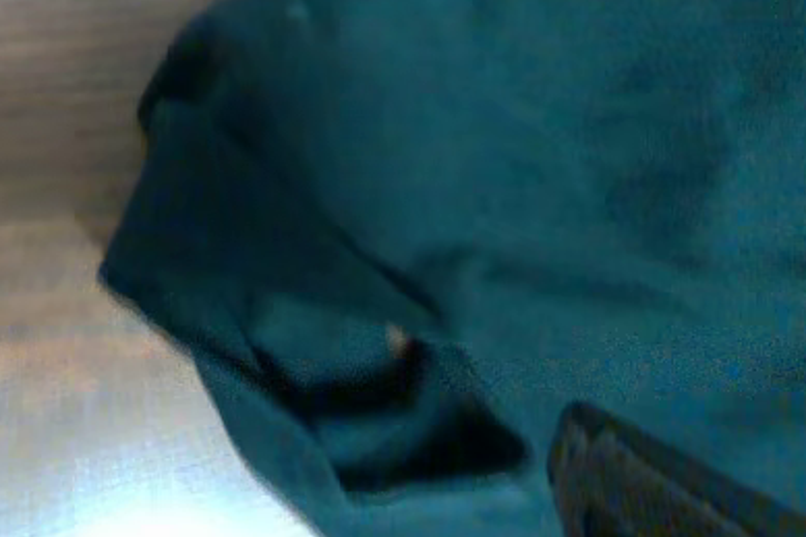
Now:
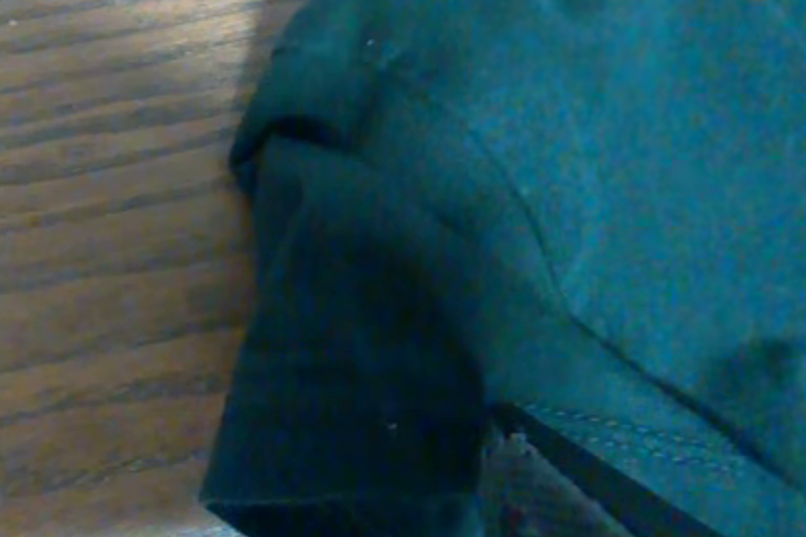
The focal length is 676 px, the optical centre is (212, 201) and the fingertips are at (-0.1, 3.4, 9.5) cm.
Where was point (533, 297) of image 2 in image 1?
[292, 194]
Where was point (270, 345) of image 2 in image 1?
[145, 198]
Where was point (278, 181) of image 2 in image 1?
[159, 122]
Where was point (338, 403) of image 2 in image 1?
[174, 235]
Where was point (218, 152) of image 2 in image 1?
[133, 107]
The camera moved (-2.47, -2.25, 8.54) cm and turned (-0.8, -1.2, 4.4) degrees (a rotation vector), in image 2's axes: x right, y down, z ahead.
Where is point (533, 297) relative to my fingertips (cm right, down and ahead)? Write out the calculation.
Same point in image 1: (292, 194)
Lens distortion: small
Without the rotation = (292, 194) rotated by (0.8, 1.2, -4.4) degrees = (305, 178)
Shift in x = 305 - 533 = -228 px
Pixels from centre = 305 - 212 = 93 px
Depth = (focal length · move right - pixels from centre · move ahead) / shift = (676 · (-2.47) - 93 · 8.54) / (-228) = (-1669.72 - 794.22) / (-228) = -2463.94 / (-228) = 10.8 cm
Right of the camera = (x - centre x) · depth / focal length = (533 - 212) · 10.8 / 676 = 5.1 cm
Down from the camera = (y - centre y) · depth / focal length = (297 - 201) · 10.8 / 676 = 1.5 cm
From the fingertips = (right, down, depth) - fingertips = (5.1, 1.5, 10.8) - (-0.1, 3.4, 9.5) = (5.2, -1.9, 1.3) cm
Would the fingertips close on that exact spot? no
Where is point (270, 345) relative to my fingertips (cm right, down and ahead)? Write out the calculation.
Same point in image 1: (145, 198)
Lens distortion: small
Without the rotation = (145, 198) rotated by (0.8, 1.2, -4.4) degrees = (159, 193)
Shift in y = 193 - 345 = -152 px
Pixels from centre = 193 - 201 = -8 px
Depth = (focal length · move down - pixels from centre · move ahead) / shift = (676 · (-2.25) - (-8) · 8.54) / (-152) = (-1521 - (-68.32)) / (-152) = -1452.68 / (-152) = 9.6 cm
Right of the camera = (x - centre x) · depth / focal length = (270 - 212) · 9.6 / 676 = 0.8 cm
Down from the camera = (y - centre y) · depth / focal length = (345 - 201) · 9.6 / 676 = 2.0 cm
From the fingertips = (right, down, depth) - fingertips = (0.8, 2.0, 9.6) - (-0.1, 3.4, 9.5) = (0.9, -1.4, 0.1) cm
Would the fingertips close on that exact spot? maybe
